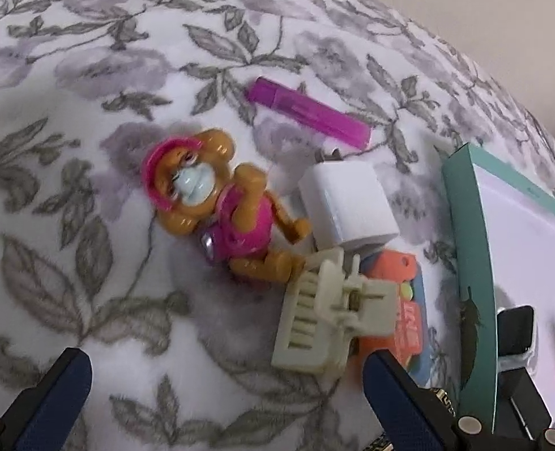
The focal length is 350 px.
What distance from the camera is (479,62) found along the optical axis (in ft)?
1.265

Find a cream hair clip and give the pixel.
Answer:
(316, 319)

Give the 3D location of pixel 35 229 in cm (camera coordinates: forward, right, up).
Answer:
(13.2, -11.0, 0.0)

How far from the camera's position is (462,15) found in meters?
0.343

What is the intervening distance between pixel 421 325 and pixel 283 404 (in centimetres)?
7.8

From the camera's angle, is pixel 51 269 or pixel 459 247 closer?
pixel 51 269

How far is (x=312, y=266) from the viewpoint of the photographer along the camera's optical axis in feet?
0.490

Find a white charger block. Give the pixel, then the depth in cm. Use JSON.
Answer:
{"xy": [348, 201], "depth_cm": 16.5}

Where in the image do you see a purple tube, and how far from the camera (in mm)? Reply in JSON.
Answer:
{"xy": [308, 112], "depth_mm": 207}

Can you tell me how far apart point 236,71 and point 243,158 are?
71mm

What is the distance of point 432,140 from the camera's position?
25.7cm

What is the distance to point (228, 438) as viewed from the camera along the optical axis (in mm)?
126

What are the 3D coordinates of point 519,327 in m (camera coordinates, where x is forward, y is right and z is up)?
(0.179, 0.159, -0.059)

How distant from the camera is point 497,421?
151mm

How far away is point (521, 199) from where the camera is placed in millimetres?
266

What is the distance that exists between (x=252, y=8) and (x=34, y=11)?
0.592ft

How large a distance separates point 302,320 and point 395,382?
5.5cm

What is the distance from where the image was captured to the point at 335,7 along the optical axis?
304 mm

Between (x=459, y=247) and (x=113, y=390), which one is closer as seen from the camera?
(x=113, y=390)

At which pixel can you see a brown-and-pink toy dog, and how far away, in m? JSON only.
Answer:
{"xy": [209, 205], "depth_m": 0.139}

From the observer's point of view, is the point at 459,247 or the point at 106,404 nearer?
the point at 106,404
